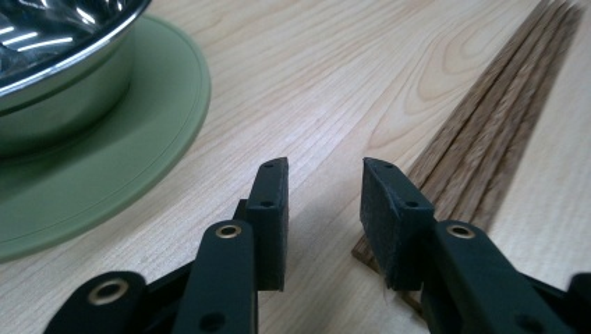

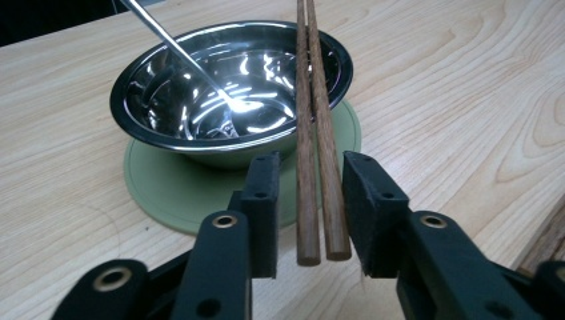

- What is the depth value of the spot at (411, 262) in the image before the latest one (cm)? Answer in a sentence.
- The distance between the lens and the spot at (411, 262) in the image before the latest one is 8 centimeters.
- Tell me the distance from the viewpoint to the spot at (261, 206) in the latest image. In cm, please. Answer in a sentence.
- The spot at (261, 206) in the latest image has a depth from the camera of 8 centimeters.
